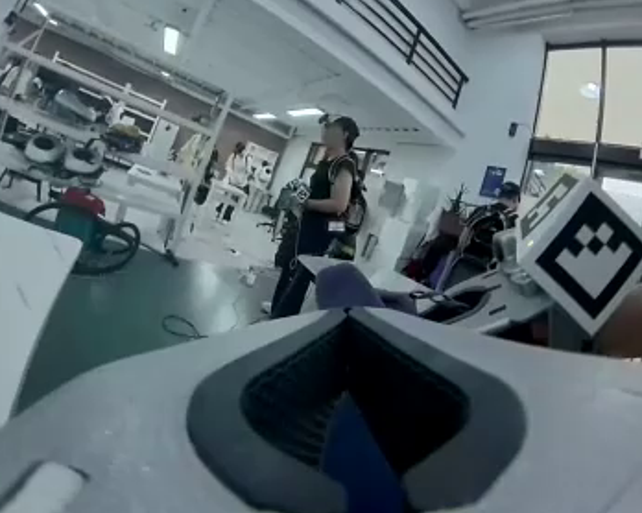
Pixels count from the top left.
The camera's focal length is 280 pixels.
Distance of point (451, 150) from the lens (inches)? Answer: 156.2 in or so.
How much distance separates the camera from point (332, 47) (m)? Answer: I'd estimate 2.284 m.
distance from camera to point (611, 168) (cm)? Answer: Estimated at 231.2 cm.
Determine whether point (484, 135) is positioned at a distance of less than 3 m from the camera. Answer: no
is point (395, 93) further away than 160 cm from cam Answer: yes
